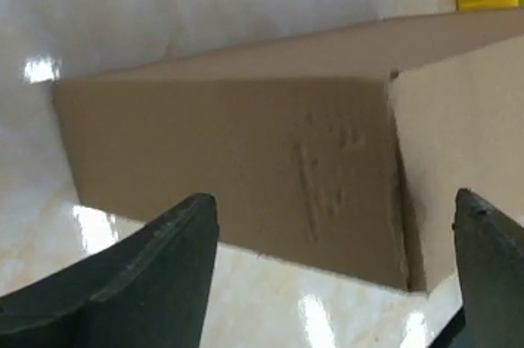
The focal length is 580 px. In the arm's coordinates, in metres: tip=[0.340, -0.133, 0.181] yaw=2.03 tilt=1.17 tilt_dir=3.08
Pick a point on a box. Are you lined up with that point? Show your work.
Box: at (332, 142)
Where the gripper would land if lowered straight down: (57, 189)
Gap right in the picture ≈ 0.005 m
Gap up in the picture ≈ 0.017 m
Picture right, in the arm's axes = (cos(yaw), sin(yaw)) = (cos(2.03), sin(2.03)) = (-0.443, 0.896)
Picture up, in the arm's axes = (-sin(yaw), cos(yaw)) = (-0.896, -0.443)
Move = gap right * picture right + gap up * picture up = 0.005 * (-0.443, 0.896) + 0.017 * (-0.896, -0.443) = (-0.017, -0.003) m
New position = tip + move = (0.340, -0.133) + (-0.017, -0.003) = (0.323, -0.136) m
Distance to move = sqrt((-0.017)^2 + (-0.003)^2) = 0.017 m
Lined up (within 0.02 m)? 0.017 < 0.02, so yes
